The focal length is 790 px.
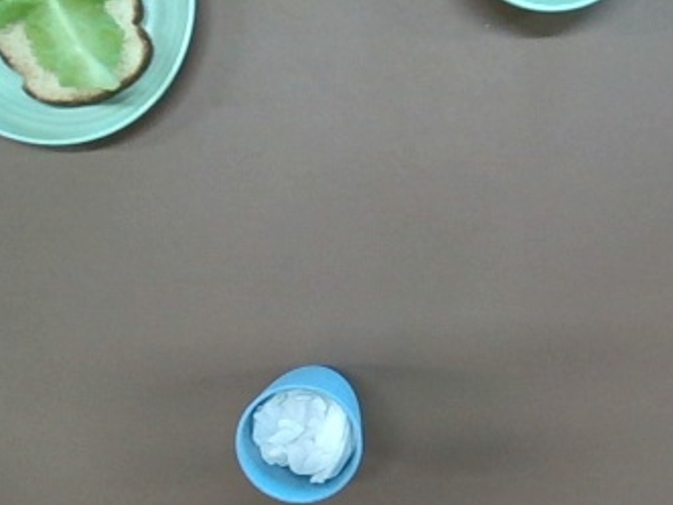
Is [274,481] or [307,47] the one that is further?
[307,47]

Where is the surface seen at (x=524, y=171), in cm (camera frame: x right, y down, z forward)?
(13.6, -5.8, 56.6)

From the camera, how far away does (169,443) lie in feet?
1.990

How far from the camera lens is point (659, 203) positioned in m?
0.559

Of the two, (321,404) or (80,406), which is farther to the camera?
(80,406)

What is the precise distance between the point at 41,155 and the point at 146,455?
0.765ft

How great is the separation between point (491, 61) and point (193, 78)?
21.0cm

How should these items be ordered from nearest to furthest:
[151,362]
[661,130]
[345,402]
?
[345,402] < [661,130] < [151,362]

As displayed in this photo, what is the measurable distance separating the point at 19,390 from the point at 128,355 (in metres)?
0.089

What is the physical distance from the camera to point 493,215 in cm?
57.0

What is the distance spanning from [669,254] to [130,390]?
41.7 centimetres

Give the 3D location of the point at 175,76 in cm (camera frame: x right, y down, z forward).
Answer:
(-10.7, -11.7, 55.8)

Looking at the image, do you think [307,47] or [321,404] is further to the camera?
[307,47]

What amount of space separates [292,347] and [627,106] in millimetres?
300

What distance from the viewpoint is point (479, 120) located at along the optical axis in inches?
22.25

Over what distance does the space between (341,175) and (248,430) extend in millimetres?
193

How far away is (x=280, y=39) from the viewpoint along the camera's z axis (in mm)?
572

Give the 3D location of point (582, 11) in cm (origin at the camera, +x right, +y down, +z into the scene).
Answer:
(17.3, -16.8, 55.2)

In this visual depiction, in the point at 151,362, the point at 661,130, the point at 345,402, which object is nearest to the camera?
the point at 345,402

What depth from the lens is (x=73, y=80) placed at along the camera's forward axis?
0.563 meters

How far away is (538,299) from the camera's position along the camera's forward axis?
573 millimetres

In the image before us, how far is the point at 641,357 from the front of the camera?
57.0 centimetres

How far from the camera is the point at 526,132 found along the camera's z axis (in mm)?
563
